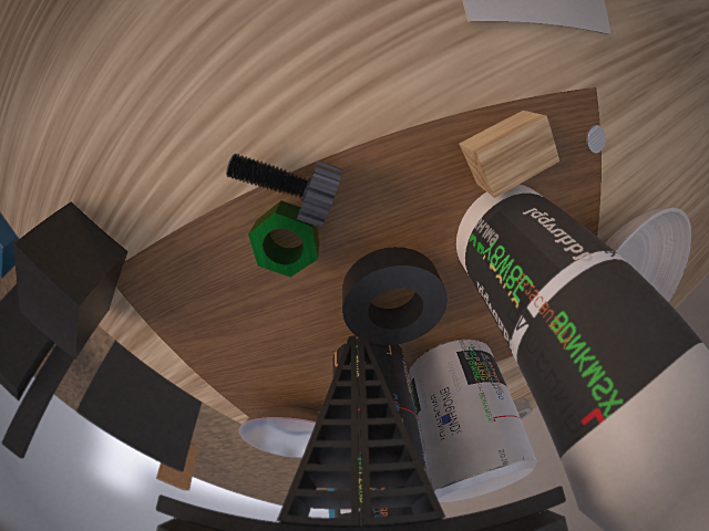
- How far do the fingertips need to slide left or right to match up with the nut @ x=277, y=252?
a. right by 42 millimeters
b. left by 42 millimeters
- b
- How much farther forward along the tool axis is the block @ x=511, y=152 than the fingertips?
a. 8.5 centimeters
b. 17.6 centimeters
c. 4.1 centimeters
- c
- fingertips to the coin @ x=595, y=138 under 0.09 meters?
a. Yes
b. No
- b
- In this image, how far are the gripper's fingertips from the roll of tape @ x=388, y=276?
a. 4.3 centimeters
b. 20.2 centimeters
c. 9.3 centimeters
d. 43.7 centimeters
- a
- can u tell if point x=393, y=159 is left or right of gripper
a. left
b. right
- b
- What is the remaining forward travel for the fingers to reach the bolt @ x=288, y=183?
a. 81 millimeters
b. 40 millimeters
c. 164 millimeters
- b
